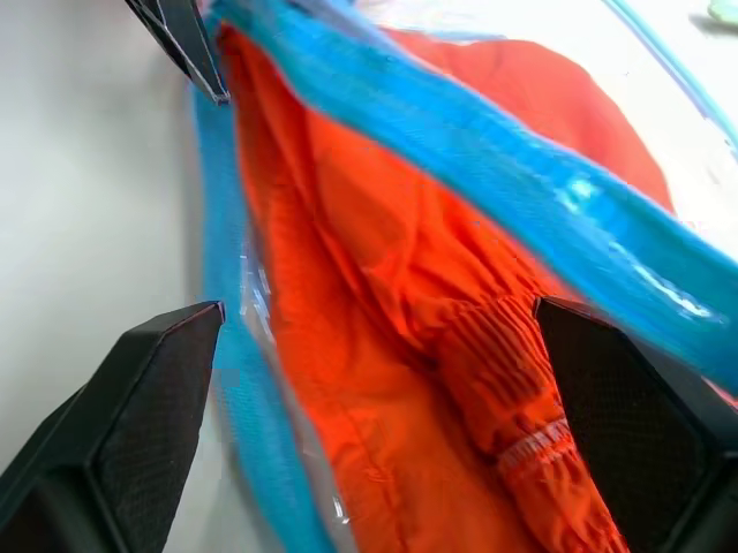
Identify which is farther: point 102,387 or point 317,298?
point 317,298

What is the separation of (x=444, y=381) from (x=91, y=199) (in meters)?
0.111

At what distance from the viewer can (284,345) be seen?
116 mm

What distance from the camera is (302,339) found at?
11.8cm

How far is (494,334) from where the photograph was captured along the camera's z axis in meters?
0.111

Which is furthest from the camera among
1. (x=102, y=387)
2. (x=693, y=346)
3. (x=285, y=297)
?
(x=285, y=297)

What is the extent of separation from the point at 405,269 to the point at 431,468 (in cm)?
4.9

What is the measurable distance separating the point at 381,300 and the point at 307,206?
3.4 centimetres

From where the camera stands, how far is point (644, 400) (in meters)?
0.067

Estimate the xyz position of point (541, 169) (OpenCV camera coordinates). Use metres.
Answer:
(0.037, -0.022, 0.094)

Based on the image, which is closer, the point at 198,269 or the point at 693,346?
the point at 693,346

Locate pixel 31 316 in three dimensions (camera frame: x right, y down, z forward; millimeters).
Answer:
(-83, 10, 113)

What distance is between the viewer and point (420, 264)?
12.1 cm

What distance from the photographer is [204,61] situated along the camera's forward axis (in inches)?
5.33

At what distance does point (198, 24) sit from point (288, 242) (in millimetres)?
69

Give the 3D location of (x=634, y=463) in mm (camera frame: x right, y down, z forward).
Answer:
(41, 28, 68)

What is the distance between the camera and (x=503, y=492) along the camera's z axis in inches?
4.03

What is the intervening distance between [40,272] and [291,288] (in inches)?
2.57

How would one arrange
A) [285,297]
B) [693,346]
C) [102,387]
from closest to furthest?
1. [102,387]
2. [693,346]
3. [285,297]

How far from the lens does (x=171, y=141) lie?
0.144m

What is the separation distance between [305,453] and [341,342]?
0.095 feet

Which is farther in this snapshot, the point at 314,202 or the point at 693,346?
the point at 314,202

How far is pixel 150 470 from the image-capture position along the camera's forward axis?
6.6 centimetres
